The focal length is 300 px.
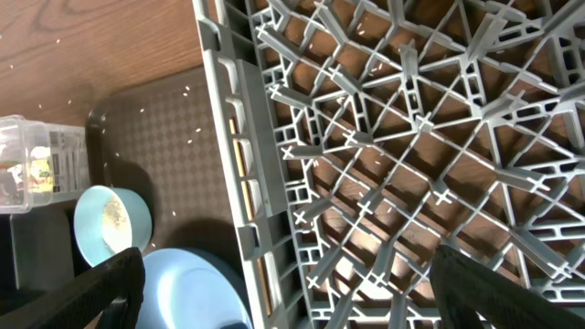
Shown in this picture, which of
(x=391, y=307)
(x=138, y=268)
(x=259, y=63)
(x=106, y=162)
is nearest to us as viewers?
(x=138, y=268)

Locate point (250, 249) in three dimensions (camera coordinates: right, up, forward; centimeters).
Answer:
(-3.4, -7.6, 26.3)

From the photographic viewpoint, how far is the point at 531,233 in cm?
24.4

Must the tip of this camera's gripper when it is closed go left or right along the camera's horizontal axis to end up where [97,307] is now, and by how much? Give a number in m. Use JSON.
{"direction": "left", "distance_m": 0.045}

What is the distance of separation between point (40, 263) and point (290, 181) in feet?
1.750

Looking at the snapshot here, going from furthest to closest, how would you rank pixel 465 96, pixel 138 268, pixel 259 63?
1. pixel 259 63
2. pixel 465 96
3. pixel 138 268

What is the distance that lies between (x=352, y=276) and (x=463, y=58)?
0.236 meters

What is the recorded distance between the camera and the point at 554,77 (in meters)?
0.234

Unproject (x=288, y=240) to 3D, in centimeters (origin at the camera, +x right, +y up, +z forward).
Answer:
(-0.1, -8.4, 32.1)

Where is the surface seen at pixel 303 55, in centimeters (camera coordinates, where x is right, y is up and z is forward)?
(1.5, 11.7, 32.1)

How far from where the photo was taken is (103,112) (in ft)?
1.515

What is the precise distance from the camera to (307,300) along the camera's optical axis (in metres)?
0.323

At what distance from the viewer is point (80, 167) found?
1.499 feet

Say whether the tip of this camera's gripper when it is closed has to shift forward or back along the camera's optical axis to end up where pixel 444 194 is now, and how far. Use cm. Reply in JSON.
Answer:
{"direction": "forward", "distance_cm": 16.2}

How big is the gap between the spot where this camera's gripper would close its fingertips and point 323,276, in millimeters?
180

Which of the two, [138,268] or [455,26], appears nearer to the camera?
[138,268]

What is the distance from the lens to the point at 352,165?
30.1cm

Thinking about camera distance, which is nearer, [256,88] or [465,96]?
[465,96]

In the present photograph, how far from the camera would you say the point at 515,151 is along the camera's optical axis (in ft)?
0.810

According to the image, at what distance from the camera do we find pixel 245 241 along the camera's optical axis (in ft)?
0.853

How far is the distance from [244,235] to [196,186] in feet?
0.528

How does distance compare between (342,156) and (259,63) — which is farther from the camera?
(259,63)

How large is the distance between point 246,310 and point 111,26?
17.83 inches

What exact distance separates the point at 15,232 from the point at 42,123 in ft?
1.029

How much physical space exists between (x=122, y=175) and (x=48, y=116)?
0.712 ft

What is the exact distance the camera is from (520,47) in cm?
24.3

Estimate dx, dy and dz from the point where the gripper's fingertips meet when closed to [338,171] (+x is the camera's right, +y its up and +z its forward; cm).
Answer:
(5.1, 2.6, 21.1)
